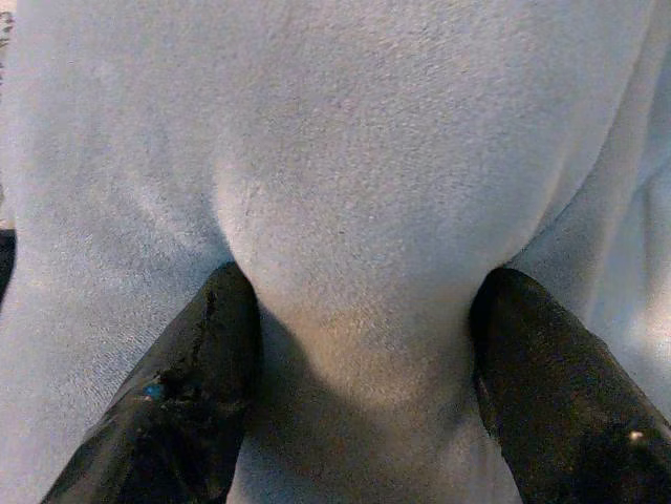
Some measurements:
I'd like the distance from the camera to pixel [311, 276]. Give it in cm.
7.3
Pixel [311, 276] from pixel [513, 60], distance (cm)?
4.7
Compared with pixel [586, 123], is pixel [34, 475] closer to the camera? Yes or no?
No
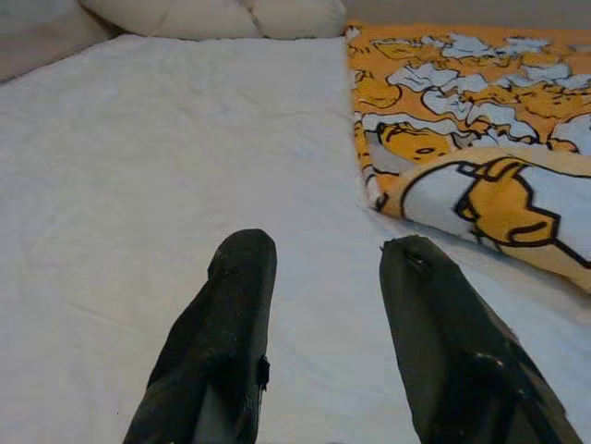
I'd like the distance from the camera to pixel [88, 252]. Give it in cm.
36.6
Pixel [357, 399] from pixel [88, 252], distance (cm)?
28.4
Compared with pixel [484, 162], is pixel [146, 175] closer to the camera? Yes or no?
No
